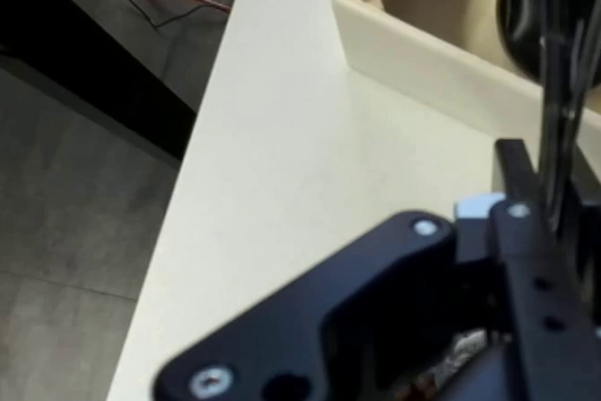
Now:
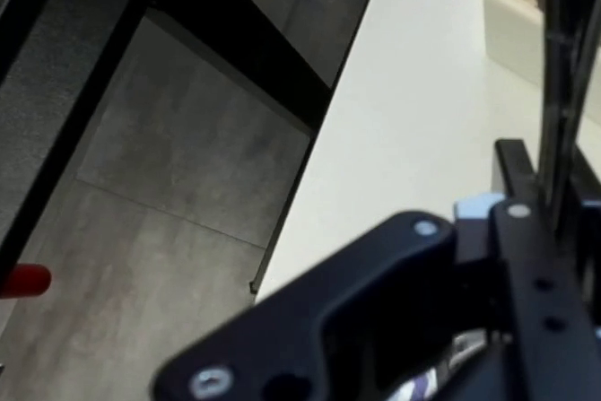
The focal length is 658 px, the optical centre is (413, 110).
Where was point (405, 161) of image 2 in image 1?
[276, 176]
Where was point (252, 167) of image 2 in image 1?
[138, 220]
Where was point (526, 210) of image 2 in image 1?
on the gripper
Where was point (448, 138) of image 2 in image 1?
[317, 149]
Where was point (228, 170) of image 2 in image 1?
[111, 227]
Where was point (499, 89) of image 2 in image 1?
[363, 97]
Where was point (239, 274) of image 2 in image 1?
hidden
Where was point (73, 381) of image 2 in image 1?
out of view
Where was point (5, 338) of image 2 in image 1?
out of view
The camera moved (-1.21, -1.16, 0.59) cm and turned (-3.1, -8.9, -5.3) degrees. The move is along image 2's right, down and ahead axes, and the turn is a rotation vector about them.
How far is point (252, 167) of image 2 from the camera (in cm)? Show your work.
Match in image 1: (138, 220)
Lens distortion: small
With the camera's turn undone = (138, 220) rotated by (3.1, 8.9, 5.3) degrees = (246, 159)
Shift in y = 159 − 167 = -8 px, too small to triangulate
Estimated depth ≈ 118.1 cm
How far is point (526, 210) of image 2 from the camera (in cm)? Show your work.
Match in image 1: it moves with the camera, so can't triangulate
Estimated depth ≈ 12.8 cm
